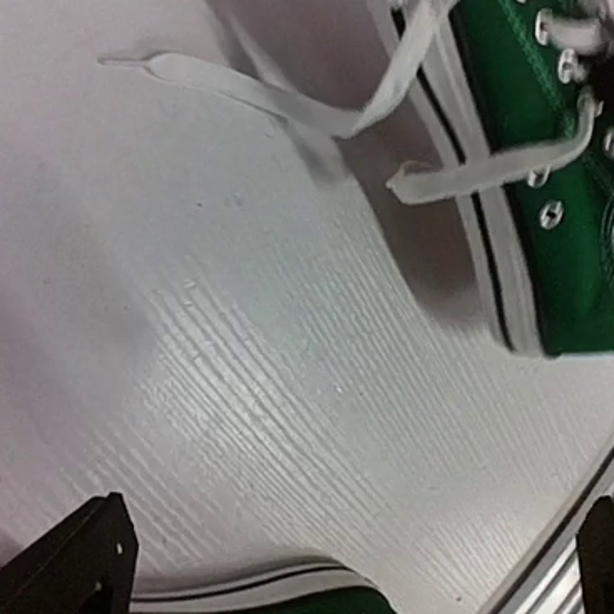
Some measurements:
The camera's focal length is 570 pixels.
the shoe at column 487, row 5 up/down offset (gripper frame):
up 0.082 m
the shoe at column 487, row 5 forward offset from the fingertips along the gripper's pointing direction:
0.129 m
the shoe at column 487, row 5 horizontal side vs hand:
right
